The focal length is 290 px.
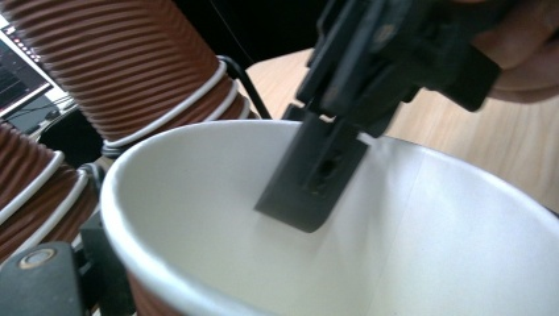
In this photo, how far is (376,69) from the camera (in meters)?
0.077

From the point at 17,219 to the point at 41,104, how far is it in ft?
6.315

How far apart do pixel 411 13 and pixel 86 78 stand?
0.147 m

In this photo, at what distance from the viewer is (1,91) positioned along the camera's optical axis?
55.32 inches

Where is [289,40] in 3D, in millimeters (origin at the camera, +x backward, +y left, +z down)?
(-1379, -46, -571)

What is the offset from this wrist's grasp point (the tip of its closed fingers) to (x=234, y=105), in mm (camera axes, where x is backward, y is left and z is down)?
(-61, 37, -39)

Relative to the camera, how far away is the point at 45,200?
12.2 centimetres

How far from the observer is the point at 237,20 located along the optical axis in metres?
1.454

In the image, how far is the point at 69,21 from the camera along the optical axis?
132 millimetres

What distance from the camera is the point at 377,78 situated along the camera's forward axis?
0.247 ft

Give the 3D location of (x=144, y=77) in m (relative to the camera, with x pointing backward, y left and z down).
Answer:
(-0.142, 0.068, -0.041)

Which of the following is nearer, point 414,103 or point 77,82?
point 77,82

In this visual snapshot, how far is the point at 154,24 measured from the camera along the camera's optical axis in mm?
143

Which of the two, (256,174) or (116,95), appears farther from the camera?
(116,95)

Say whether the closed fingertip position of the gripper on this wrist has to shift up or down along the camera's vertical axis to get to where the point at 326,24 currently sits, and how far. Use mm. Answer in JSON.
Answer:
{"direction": "up", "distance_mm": 72}

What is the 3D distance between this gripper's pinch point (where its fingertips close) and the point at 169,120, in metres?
0.081

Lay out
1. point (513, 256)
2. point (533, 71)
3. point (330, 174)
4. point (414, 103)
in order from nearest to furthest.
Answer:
point (513, 256) < point (330, 174) < point (533, 71) < point (414, 103)

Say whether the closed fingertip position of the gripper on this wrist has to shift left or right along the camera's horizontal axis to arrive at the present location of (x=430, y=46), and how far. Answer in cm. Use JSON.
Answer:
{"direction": "right", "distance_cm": 2.6}

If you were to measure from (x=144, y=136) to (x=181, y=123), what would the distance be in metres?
0.020

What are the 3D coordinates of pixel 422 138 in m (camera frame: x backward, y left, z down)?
(-0.236, -0.118, -0.016)

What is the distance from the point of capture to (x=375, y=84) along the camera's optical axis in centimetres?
7.4

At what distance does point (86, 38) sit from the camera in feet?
0.441

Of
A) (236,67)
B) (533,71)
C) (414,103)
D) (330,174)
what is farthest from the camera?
(414,103)

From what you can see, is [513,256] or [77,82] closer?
[513,256]

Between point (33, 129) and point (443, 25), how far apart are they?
182.8 centimetres

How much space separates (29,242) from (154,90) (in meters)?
0.084

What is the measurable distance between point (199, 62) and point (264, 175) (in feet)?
0.320
